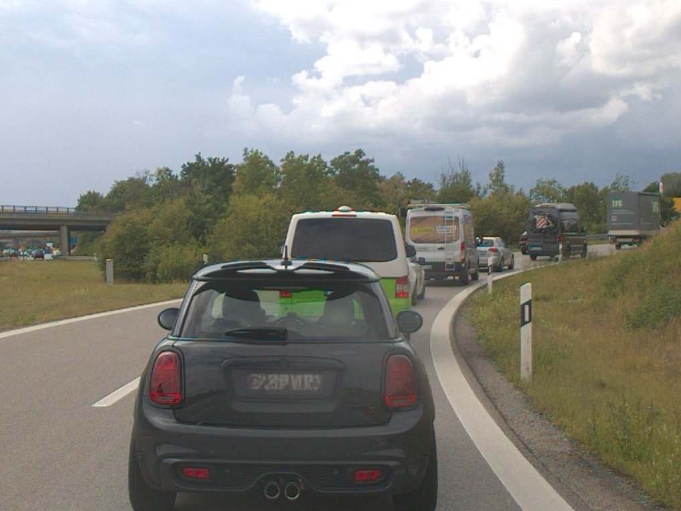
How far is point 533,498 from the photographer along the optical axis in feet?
22.5

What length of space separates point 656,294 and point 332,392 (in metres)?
16.3

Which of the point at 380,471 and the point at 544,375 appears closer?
the point at 380,471

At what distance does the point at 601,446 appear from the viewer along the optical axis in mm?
8566

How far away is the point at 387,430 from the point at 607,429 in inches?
134

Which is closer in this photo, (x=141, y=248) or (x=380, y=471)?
(x=380, y=471)

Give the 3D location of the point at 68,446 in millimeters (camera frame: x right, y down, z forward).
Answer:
(-2075, 1388, 8164)

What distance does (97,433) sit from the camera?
8.70m

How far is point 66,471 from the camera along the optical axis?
7.23 m

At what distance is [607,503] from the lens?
6962 millimetres

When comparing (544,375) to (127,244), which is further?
(127,244)

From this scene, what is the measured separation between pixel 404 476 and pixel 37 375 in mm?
7838

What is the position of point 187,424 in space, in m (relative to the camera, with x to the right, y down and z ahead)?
(-0.81, 0.85, 5.68)

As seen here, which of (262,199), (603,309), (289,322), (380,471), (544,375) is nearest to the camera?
(380,471)

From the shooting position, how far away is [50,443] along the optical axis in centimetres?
821

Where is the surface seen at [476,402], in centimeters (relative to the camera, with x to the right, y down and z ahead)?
(132, 137, 1064)

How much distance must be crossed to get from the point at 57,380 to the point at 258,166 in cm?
6175

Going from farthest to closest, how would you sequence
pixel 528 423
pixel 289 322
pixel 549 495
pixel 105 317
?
1. pixel 105 317
2. pixel 528 423
3. pixel 289 322
4. pixel 549 495

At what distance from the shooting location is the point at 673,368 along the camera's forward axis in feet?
51.2

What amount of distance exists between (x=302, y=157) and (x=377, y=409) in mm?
68777

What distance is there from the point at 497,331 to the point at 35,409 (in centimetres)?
960

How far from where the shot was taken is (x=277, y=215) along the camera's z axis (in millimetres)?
58957

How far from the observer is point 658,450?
7.83m
